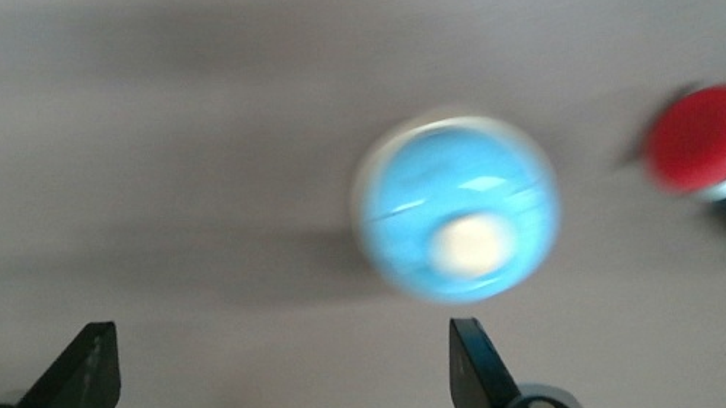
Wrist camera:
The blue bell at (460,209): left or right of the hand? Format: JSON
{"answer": "right"}
